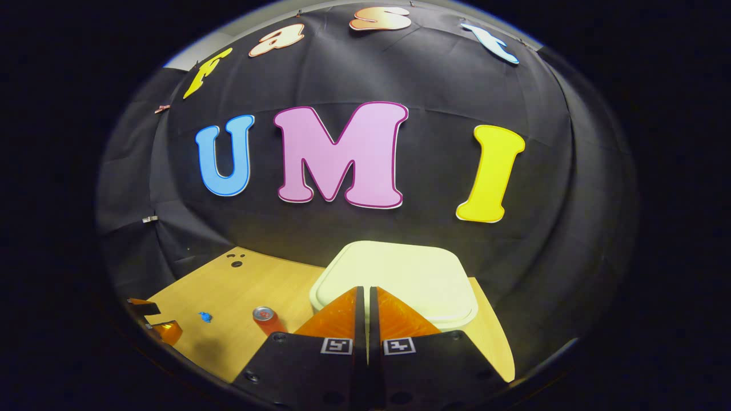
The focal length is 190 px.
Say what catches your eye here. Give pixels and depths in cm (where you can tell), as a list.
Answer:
- small blue crumpled paper (205,315)
- can (265,317): 29.5 cm

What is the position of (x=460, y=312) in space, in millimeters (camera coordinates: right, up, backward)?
(103, -126, -153)

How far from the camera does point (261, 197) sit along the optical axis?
1.720 ft

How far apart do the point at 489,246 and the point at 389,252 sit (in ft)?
1.306

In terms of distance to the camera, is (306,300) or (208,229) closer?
(306,300)

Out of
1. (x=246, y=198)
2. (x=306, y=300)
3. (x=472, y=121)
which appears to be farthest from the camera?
(x=246, y=198)

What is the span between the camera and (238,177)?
48.7 cm

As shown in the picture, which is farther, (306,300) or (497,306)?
(497,306)

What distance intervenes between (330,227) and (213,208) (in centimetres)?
53.8

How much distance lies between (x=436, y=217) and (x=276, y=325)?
509mm

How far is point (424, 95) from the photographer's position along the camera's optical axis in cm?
33.9

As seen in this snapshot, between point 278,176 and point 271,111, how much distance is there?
8.83 inches

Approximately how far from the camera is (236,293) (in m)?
0.461

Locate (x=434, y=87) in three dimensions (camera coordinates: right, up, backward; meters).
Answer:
(0.165, 0.340, -0.324)

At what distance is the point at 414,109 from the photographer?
36.0 centimetres

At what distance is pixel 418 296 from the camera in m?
0.187

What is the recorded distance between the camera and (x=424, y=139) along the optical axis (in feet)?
1.274

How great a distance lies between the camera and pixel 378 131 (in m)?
0.393
